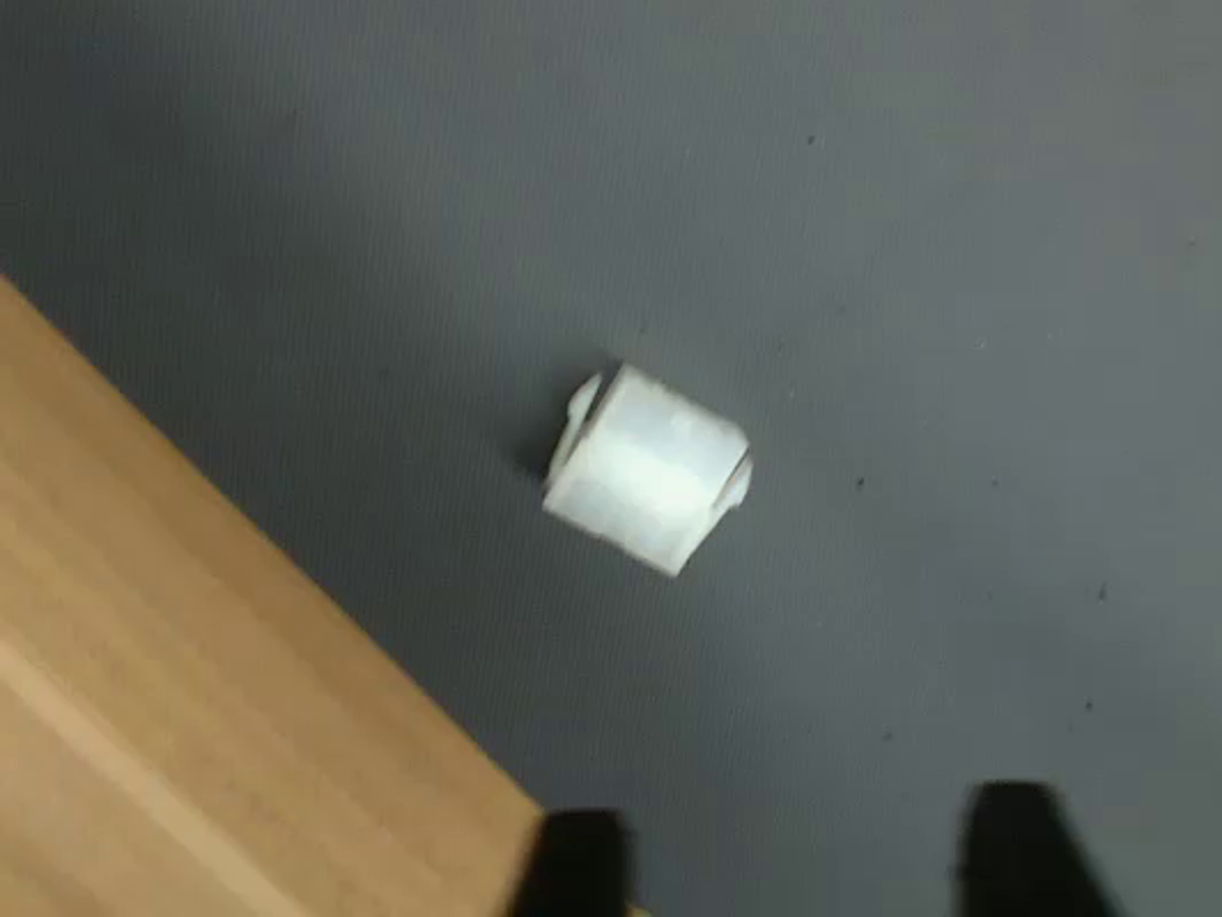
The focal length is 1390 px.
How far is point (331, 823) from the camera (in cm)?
24.1
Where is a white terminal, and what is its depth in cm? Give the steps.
Position in the image: (648, 469)
Edges: (563, 425), (725, 516)
Span in pixels = √((725 - 563)² + (516 - 425)²) = 186 px
True span ≈ 3.0 cm
Distance = focal length · true span / span in pixels = 1390 · 3.0 / 186 = 22.4 cm
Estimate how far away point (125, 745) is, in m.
0.233
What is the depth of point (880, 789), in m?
0.250
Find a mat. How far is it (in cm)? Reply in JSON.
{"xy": [919, 88], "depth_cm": 21.8}
